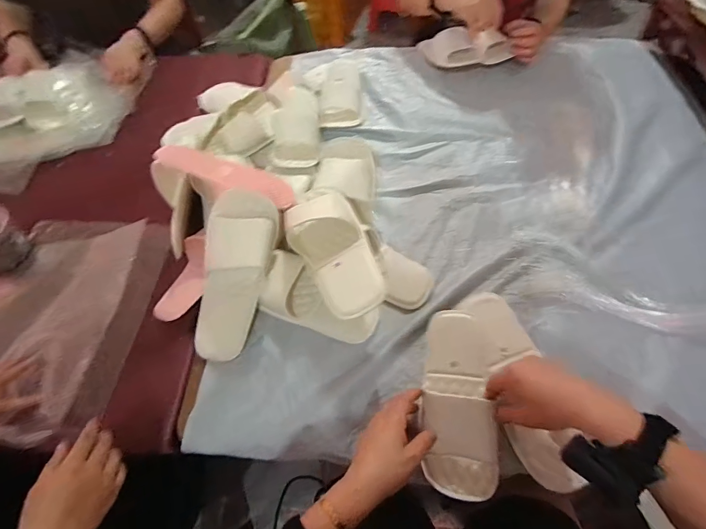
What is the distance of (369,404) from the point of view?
0.533 m

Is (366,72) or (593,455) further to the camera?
(366,72)

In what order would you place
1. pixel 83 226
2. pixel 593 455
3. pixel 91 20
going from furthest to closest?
pixel 91 20
pixel 83 226
pixel 593 455

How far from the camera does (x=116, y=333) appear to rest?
1.919 ft

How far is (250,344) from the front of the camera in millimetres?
585

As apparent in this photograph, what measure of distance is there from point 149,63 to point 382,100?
65.6 cm

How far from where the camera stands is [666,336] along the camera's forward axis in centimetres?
53.1

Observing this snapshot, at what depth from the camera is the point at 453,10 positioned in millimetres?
830

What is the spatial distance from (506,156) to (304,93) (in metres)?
0.470

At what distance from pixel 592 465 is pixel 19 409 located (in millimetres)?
749

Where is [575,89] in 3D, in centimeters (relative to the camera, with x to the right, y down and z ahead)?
(49.5, -38.8, 84.8)

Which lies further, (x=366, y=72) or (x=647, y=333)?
(x=366, y=72)

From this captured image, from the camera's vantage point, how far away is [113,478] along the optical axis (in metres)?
0.449

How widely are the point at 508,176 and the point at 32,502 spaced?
82.4 centimetres

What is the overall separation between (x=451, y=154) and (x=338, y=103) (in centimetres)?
28.3

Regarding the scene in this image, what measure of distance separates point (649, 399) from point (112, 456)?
27.27 inches

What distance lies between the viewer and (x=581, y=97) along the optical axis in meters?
0.833

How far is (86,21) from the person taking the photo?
114.1cm

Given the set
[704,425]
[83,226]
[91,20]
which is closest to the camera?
[704,425]

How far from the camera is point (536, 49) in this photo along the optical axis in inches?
34.09

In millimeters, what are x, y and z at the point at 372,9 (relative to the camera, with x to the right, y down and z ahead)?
(112, -1459, 2181)

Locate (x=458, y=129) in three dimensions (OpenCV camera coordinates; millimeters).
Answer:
(223, -287, 808)

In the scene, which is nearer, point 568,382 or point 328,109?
point 568,382
